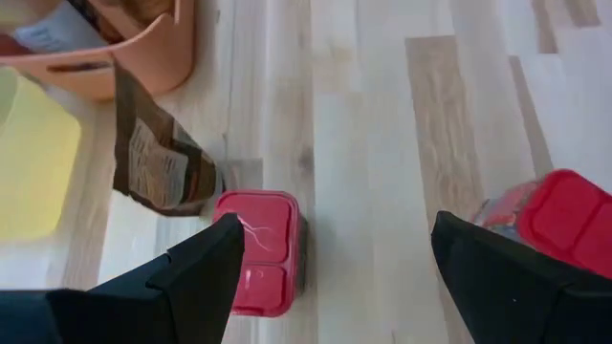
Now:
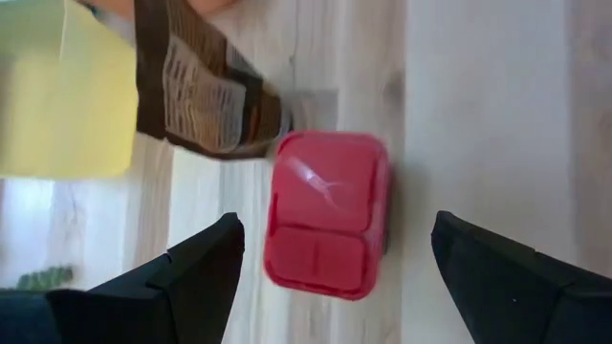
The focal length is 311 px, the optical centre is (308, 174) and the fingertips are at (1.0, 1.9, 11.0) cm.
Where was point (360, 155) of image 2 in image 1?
[280, 205]
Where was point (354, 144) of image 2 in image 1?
[275, 198]
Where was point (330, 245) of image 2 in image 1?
[257, 274]
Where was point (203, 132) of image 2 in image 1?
[153, 191]
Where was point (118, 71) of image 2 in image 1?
[58, 140]
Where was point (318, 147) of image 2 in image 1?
[249, 201]
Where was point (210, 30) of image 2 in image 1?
[162, 113]
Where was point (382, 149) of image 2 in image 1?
[294, 202]
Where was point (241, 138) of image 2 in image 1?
[182, 197]
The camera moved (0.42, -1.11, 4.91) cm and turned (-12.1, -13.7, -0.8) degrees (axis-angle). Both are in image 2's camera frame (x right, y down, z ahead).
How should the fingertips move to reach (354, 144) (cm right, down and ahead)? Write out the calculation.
Same point in image 1: (275, 198)
Lens distortion: small
Corrected for the turn = (275, 198) rotated by (12.1, 13.7, 0.8) degrees = (350, 132)
Parallax in y = 132 − 144 = -12 px
Pixels from centre = 132 − 174 = -42 px
Depth = (focal length × move down − pixels from centre × move ahead) / parallax = (311 × (-1.11) − (-42) × 4.91) / (-12) = (-345.21 − (-206.22)) / (-12) = -138.99 / (-12) = 11.6 cm
Right of the camera = (x − centre x) × depth / focal length = (354 − 308) × 11.6 / 311 = 1.7 cm
Down from the camera = (y − centre y) × depth / focal length = (144 − 174) × 11.6 / 311 = -1.1 cm
From the fingertips = (right, down, depth) − fingertips = (1.7, -1.1, 11.6) − (1.0, 1.9, 11.0) = (0.7, -3.0, 0.6) cm
Would closing now pinch that exact spot? no
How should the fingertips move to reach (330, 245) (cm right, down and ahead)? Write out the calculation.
Same point in image 1: (257, 274)
Lens distortion: small
Corrected for the turn = (257, 274) rotated by (12.1, 13.7, 0.8) degrees = (332, 204)
Parallax in y = 204 − 245 = -41 px
Pixels from centre = 204 − 174 = 30 px
Depth = (focal length × move down − pixels from centre × move ahead) / parallax = (311 × (-1.11) − 30 × 4.91) / (-41) = (-345.21 − 147.3) / (-41) = -492.51 / (-41) = 12.0 cm
Right of the camera = (x − centre x) × depth / focal length = (330 − 308) × 12.0 / 311 = 0.8 cm
Down from the camera = (y − centre y) × depth / focal length = (245 − 174) × 12.0 / 311 = 2.7 cm
From the fingertips = (right, down, depth) − fingertips = (0.8, 2.7, 12.0) − (1.0, 1.9, 11.0) = (-0.2, 0.8, 1.0) cm
Would closing now pinch that exact spot? maybe
